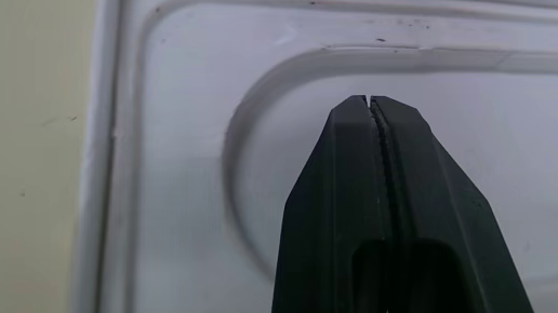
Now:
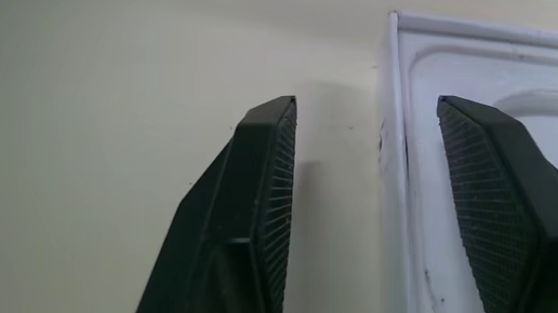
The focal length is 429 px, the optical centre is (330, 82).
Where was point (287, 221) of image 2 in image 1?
on the gripper
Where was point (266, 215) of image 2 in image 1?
on the gripper
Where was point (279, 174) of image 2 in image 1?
on the gripper
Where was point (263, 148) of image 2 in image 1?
on the gripper
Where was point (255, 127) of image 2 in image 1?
on the gripper
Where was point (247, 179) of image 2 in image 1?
on the gripper
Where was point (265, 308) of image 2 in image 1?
on the gripper
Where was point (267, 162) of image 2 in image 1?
on the gripper
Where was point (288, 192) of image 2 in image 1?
on the gripper
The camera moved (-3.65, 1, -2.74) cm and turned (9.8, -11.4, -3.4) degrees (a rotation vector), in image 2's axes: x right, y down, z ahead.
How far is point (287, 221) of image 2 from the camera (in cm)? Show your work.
Match in image 1: it moves with the camera, so can't triangulate
Estimated depth ≈ 8.0 cm
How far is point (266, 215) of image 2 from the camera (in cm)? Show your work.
Match in image 1: it moves with the camera, so can't triangulate
Estimated depth ≈ 6.2 cm
